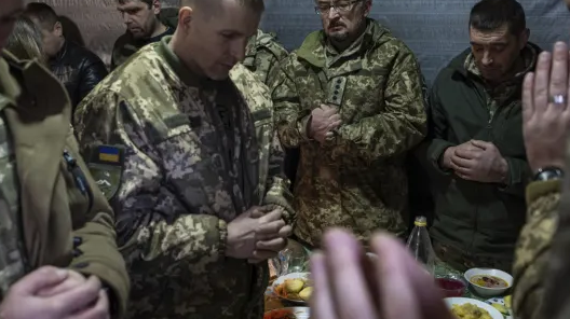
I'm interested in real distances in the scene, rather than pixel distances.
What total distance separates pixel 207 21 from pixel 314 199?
1738 mm

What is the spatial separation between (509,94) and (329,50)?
43.5 inches

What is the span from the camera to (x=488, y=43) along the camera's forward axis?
277 cm

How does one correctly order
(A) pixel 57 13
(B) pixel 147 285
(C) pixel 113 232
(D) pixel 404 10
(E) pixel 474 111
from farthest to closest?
(A) pixel 57 13 → (D) pixel 404 10 → (E) pixel 474 111 → (B) pixel 147 285 → (C) pixel 113 232

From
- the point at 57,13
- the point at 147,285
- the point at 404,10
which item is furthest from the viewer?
the point at 57,13

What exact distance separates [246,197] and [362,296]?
145 centimetres

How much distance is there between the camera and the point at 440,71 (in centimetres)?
332

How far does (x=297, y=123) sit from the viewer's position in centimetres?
334

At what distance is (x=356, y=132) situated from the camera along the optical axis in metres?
3.15

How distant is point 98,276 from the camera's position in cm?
141

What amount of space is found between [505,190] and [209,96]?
160 centimetres

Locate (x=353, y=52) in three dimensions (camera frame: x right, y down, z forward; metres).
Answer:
(0.42, -0.65, 3.35)

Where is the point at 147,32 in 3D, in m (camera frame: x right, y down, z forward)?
(-1.05, -0.97, 4.26)

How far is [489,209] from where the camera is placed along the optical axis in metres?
2.86

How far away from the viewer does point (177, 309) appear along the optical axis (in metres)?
1.97

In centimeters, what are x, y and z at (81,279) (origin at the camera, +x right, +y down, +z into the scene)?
(-46, 27, 133)

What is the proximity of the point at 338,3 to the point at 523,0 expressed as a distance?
43.7 inches

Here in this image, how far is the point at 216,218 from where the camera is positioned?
75.7 inches

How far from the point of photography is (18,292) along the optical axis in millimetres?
1200

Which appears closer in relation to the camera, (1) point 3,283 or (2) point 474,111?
(1) point 3,283

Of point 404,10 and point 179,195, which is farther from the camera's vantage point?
point 404,10

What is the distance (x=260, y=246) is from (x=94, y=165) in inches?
24.0

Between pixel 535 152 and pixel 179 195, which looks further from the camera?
pixel 179 195
